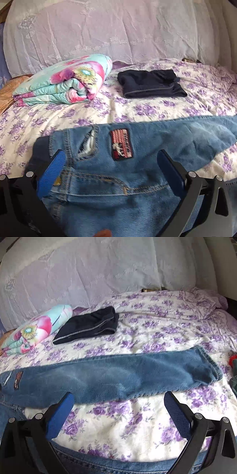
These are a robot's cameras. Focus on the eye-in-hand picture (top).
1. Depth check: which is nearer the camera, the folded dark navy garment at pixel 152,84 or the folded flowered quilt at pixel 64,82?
The folded flowered quilt
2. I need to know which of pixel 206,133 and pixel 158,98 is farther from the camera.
Pixel 158,98
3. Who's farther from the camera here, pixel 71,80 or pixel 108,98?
Pixel 108,98
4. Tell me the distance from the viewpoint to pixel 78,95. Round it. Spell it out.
Thirty-three centimetres
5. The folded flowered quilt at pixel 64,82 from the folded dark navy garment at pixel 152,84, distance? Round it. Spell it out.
Thirty-three centimetres
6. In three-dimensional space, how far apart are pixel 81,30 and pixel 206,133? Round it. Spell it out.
Seventy-eight centimetres
